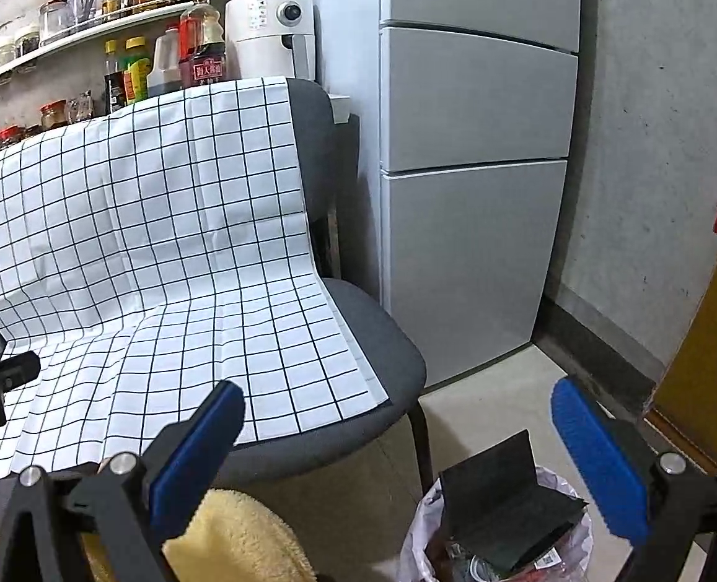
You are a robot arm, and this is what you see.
distance to the white fridge @ (478, 108) minus distance to the folded black carton @ (506, 492): 0.169m
true distance point (167, 233) to the folded black carton @ (506, 492): 0.670m
depth to point (678, 44): 0.467m
point (588, 164) z distance from camera: 0.833m
